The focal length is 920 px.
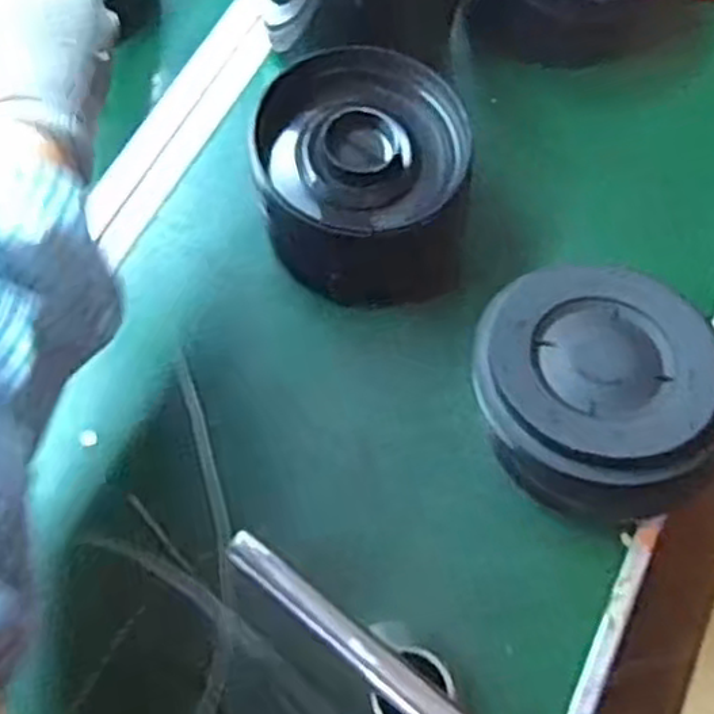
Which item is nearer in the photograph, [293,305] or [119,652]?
[119,652]

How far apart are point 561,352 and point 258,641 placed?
21.7 centimetres

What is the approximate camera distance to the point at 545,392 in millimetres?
489

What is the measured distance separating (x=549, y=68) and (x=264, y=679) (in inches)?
16.64

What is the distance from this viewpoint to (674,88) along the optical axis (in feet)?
2.163

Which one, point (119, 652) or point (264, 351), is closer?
point (119, 652)

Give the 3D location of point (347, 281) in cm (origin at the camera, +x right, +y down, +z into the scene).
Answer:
(-0.7, -4.8, 56.4)

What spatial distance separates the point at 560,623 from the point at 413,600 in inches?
2.90

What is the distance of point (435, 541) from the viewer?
535 millimetres

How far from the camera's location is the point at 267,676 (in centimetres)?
50.4

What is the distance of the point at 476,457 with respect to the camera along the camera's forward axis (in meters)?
0.548

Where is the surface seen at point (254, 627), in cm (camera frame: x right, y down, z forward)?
(-5.7, 13.7, 50.9)

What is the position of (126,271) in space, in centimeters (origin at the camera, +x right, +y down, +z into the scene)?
(-14.2, -5.3, 55.0)

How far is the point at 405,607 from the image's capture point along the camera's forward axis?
0.522 metres

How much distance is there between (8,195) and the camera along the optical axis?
1.060ft

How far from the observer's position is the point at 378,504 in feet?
1.769

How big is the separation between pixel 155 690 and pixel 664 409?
0.950 ft

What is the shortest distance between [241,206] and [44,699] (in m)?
0.292

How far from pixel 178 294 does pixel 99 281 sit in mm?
198

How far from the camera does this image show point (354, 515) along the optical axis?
53.5cm
